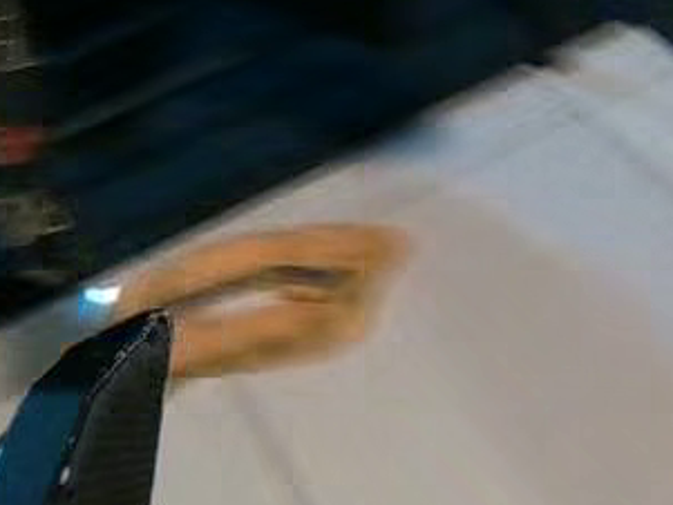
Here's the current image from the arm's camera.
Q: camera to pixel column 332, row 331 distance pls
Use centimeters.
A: 97.3 centimeters
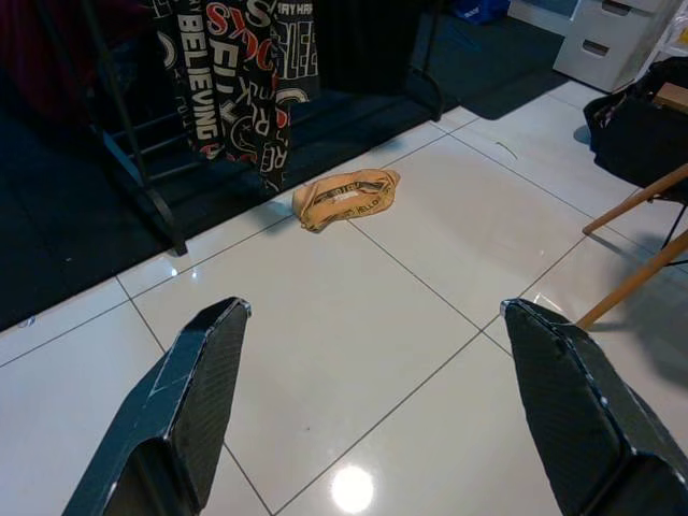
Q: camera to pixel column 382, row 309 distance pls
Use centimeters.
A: 101.9 centimeters
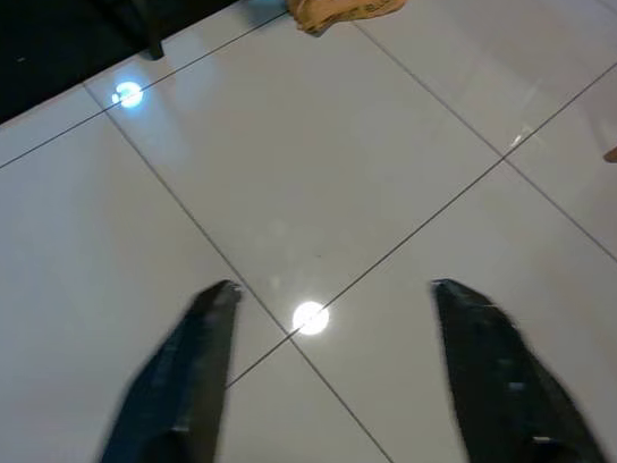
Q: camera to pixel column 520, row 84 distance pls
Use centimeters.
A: 104.1 centimeters
